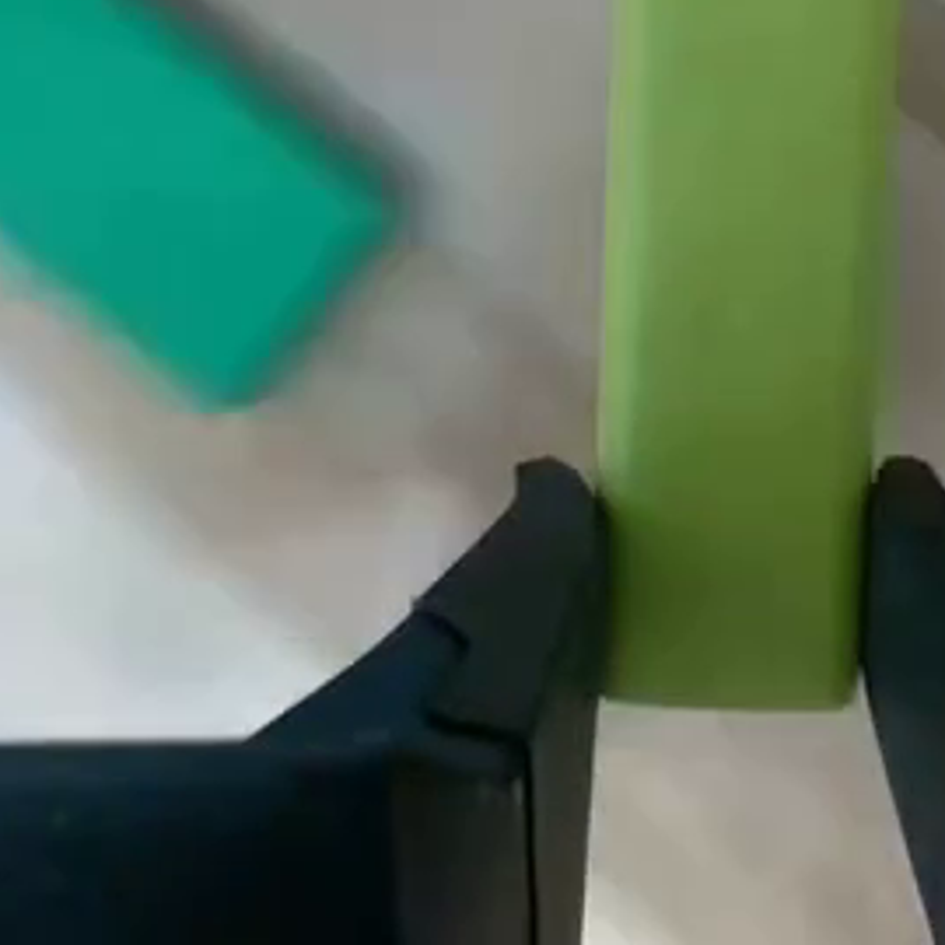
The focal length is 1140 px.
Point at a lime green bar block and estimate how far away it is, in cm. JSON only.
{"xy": [747, 145], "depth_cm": 9.4}
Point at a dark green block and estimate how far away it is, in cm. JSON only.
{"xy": [64, 106], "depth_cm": 11.1}
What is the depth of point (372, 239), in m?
0.116
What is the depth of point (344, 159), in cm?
11.9
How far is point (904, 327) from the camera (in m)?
0.125
